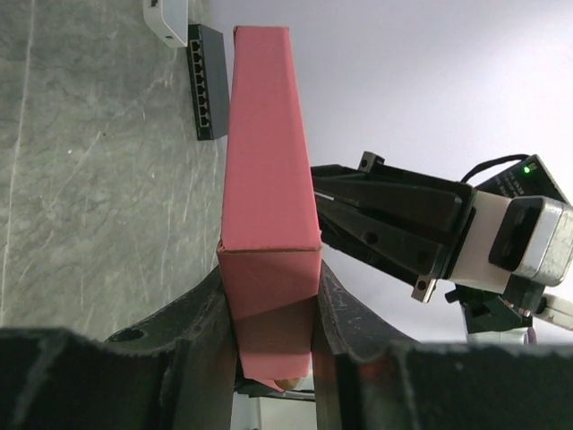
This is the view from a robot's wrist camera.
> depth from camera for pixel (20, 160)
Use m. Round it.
0.27 metres
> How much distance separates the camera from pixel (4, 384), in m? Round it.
0.03 metres
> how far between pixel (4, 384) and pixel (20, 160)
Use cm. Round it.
29 centimetres
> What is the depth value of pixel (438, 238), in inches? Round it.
9 inches
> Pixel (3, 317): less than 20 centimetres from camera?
nope
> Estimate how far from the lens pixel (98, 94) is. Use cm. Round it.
35 centimetres
